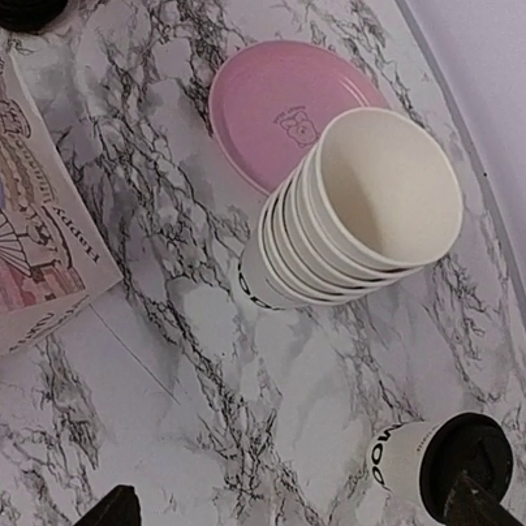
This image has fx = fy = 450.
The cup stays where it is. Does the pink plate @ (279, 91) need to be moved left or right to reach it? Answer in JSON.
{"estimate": "right"}
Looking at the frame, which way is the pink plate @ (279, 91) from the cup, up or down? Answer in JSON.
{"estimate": "up"}
